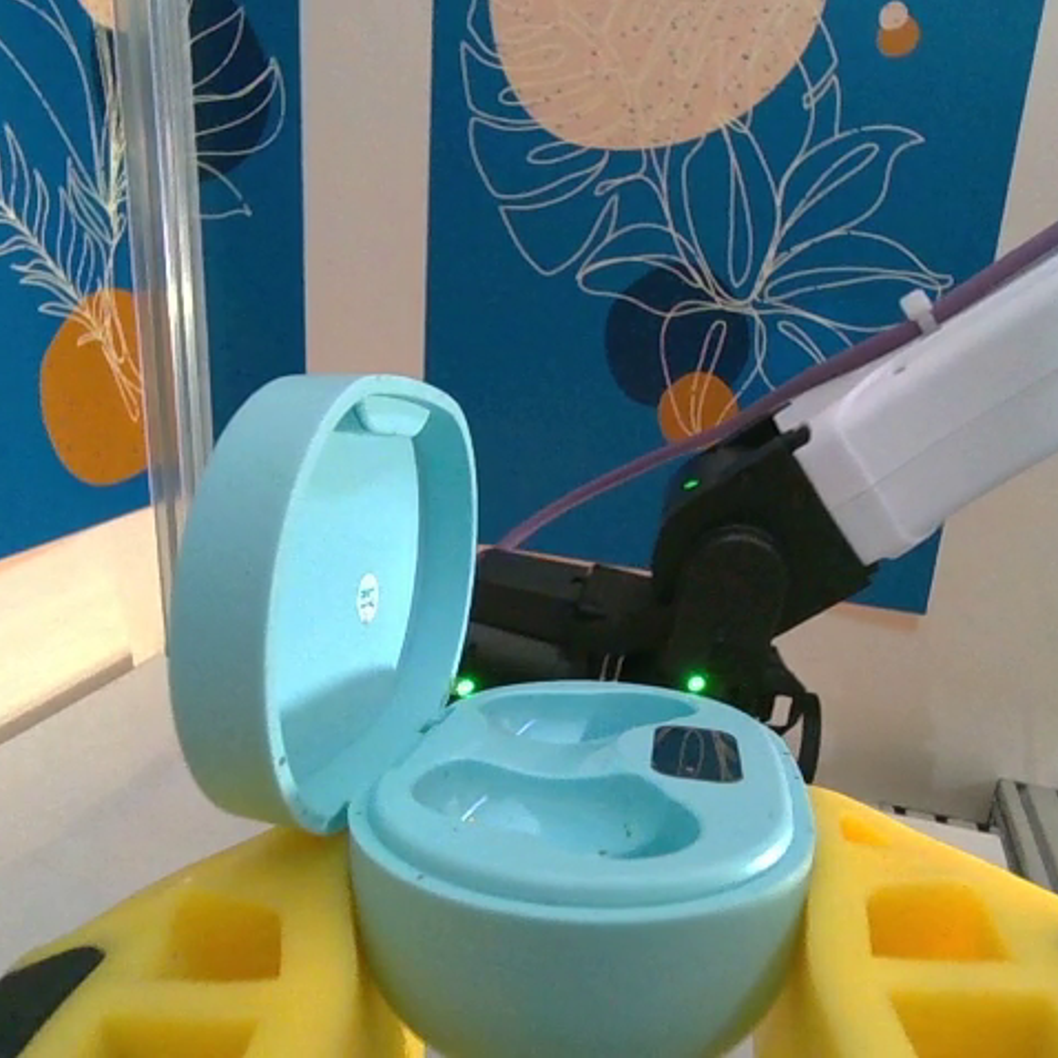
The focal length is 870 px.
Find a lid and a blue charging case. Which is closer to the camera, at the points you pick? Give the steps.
Lid: at (324, 572), depth: about 8.8 cm
Blue charging case: at (640, 948), depth: about 6.0 cm
Compare the depths: 6.0 < 8.8
Closer: blue charging case
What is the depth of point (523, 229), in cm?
66.7
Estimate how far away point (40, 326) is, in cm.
64.8
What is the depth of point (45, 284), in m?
0.645
